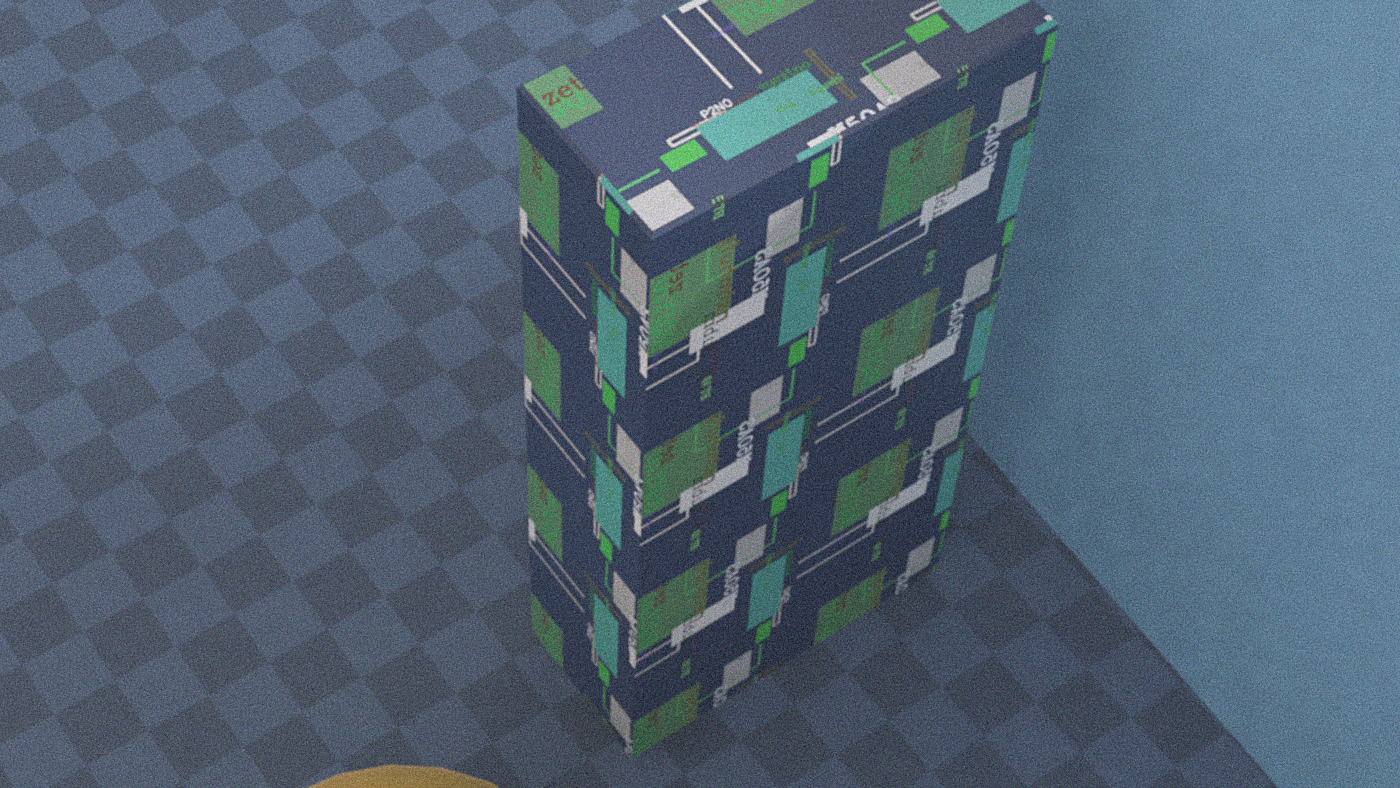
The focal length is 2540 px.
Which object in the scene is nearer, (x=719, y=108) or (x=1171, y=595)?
(x=719, y=108)

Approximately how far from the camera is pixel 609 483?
0.474 m

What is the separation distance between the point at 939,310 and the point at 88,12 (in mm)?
290

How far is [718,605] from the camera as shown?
0.518 meters

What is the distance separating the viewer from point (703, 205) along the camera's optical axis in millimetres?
405

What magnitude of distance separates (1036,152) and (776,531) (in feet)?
0.307

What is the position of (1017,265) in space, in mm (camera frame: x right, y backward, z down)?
(68, -545, -28)

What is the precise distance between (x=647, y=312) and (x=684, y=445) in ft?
0.155

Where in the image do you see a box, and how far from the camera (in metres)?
(757, 326), 0.443 metres

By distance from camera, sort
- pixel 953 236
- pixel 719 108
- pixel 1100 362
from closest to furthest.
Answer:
1. pixel 719 108
2. pixel 953 236
3. pixel 1100 362

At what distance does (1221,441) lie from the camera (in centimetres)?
50.6

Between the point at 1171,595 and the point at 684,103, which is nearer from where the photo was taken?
the point at 684,103

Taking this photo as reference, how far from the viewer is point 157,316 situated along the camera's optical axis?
61.2 centimetres

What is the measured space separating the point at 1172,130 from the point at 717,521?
11.3 cm

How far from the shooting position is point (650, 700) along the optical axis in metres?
0.531

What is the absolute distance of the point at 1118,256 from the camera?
50.8cm

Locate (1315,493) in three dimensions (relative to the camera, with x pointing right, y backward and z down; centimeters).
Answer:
(11.8, -48.6, 1.9)

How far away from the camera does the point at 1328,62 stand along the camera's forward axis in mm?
423
